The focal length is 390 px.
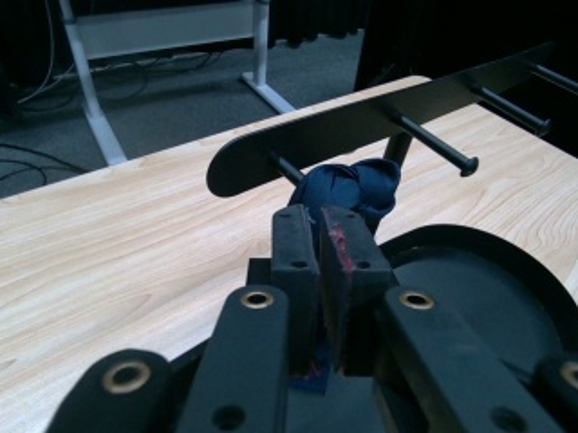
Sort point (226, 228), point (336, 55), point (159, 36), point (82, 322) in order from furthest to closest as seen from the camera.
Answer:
point (336, 55)
point (159, 36)
point (226, 228)
point (82, 322)

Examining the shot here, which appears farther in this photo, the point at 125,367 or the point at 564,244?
the point at 564,244

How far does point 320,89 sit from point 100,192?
1655 millimetres

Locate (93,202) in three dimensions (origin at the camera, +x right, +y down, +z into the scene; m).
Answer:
(-0.189, -0.013, 0.369)

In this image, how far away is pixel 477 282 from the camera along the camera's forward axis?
1.134 feet

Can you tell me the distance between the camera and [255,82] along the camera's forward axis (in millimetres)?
1765

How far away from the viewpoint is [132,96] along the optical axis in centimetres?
165.5

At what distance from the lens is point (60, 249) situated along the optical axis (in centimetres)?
32.7

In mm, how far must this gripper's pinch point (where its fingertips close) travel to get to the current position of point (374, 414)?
198

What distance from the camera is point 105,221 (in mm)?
355

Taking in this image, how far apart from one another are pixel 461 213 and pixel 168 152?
32.0 centimetres

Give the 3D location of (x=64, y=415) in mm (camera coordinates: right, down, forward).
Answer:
(-28, 25, 48)

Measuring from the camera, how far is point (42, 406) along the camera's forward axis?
9.53 inches

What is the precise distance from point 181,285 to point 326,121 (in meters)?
0.22

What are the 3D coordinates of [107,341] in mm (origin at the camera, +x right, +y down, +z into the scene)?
(-131, 90, 276)

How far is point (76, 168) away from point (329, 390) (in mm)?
1331

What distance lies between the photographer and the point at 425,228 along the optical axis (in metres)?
0.34

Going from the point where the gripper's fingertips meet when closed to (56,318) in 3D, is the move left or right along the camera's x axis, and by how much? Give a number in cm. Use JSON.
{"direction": "left", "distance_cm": 17.8}

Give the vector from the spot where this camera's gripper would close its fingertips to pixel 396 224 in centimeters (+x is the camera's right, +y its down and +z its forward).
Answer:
(10.0, 0.0, 27.6)

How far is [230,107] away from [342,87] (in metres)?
0.59

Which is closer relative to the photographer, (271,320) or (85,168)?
(271,320)

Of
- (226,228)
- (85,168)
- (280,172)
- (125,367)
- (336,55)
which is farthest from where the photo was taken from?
(336,55)

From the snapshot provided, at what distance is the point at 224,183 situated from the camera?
0.429 ft

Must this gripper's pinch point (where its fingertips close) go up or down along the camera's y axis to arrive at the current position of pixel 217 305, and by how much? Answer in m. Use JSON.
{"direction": "down", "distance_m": 0.063}

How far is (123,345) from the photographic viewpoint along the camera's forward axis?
0.28m

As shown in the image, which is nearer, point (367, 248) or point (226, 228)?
point (367, 248)

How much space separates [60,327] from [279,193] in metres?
0.23
